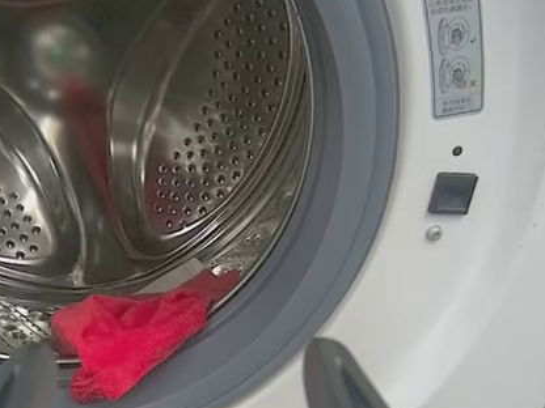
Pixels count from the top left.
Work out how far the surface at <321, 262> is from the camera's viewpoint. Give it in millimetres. 337 millimetres
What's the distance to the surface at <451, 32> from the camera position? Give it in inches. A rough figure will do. 12 inches
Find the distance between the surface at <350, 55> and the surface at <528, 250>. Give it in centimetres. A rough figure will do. 14 centimetres
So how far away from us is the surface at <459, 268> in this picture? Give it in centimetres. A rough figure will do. 36 centimetres
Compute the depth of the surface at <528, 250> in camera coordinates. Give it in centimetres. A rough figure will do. 35 centimetres
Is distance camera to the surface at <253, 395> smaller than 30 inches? yes
